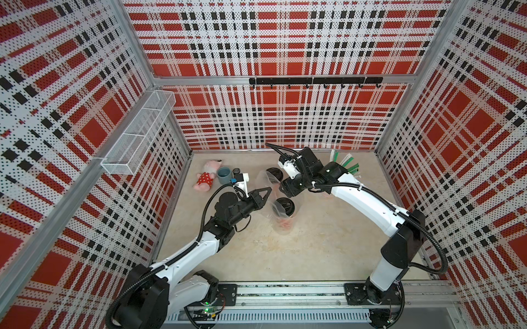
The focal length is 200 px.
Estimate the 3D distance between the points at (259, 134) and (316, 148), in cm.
37.4
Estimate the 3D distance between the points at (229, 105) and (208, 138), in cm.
28.7
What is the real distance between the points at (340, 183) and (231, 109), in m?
0.754
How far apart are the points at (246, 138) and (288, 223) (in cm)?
62.9
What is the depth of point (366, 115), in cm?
109.7
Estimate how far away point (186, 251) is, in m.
0.507
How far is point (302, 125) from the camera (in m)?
1.164
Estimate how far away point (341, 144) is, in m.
1.263
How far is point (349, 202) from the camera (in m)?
0.532
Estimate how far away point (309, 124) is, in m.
1.164
